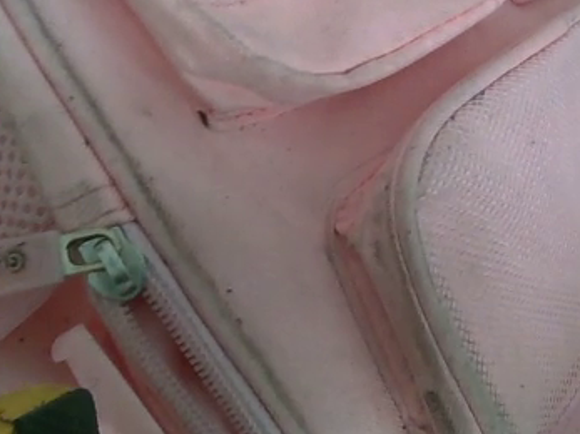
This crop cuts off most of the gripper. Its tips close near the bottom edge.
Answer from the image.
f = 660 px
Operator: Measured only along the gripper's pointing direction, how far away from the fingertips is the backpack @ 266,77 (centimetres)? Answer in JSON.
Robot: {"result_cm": 6.2}
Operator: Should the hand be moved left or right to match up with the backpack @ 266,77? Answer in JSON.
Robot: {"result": "left"}
